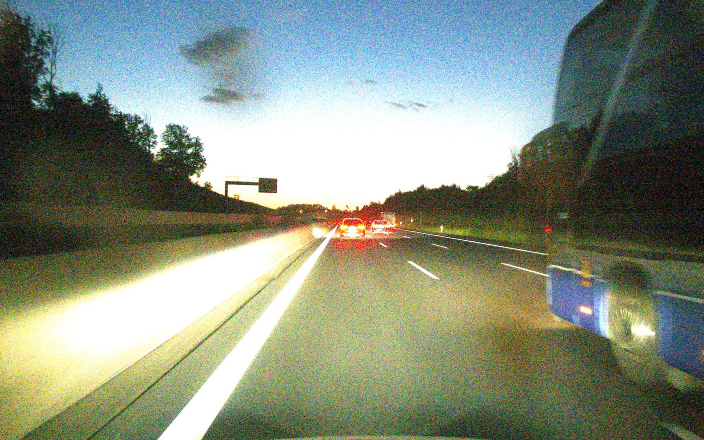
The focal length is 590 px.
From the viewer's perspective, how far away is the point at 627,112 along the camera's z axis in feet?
19.4

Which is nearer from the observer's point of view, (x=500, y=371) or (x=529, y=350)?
(x=500, y=371)

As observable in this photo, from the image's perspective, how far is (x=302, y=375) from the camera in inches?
231

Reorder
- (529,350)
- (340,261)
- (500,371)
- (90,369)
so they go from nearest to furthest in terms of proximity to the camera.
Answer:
(90,369)
(500,371)
(529,350)
(340,261)

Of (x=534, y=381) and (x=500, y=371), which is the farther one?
(x=500, y=371)

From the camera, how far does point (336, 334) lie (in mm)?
7866

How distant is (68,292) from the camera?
5254mm

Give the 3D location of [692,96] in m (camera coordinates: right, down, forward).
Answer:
(2.73, -0.93, 4.83)

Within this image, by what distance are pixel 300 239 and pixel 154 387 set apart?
2785cm

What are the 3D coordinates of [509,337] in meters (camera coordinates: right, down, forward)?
(2.04, 1.54, 7.93)

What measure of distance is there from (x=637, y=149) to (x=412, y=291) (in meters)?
7.73

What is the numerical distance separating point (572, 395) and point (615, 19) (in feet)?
12.2

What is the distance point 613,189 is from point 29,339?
18.6 feet

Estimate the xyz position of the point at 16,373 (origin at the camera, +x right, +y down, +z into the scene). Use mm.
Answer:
(-2474, 1087, 4290)

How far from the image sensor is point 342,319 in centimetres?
922

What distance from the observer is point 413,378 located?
5.72 meters

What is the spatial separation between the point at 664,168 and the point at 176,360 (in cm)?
521

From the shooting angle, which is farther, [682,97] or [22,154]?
[22,154]

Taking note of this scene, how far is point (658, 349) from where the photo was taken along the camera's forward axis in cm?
536

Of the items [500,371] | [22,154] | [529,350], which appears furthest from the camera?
[22,154]

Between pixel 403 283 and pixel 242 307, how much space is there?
5.05 metres

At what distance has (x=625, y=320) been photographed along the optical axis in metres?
6.01

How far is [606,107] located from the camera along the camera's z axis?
6315 millimetres
